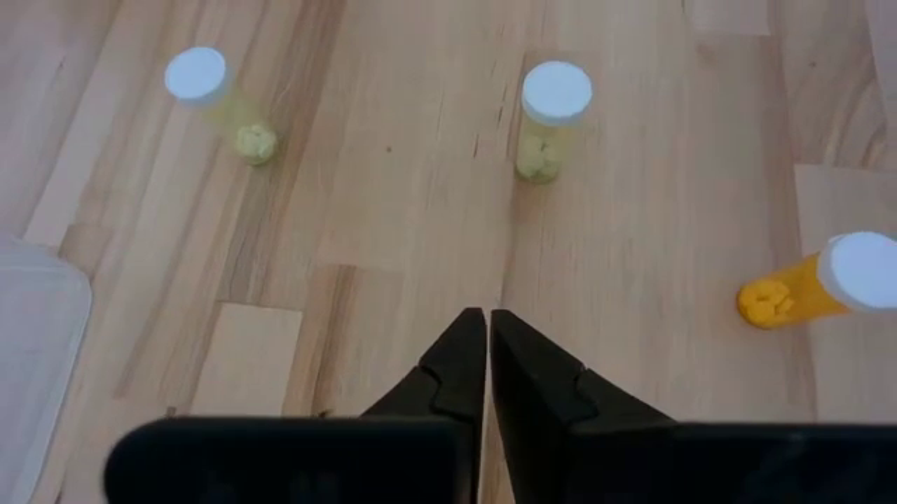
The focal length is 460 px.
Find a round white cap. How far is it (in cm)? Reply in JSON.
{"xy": [198, 76], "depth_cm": 18.7}
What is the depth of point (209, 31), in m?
0.272
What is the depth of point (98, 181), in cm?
24.6
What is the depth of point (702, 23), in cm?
25.5
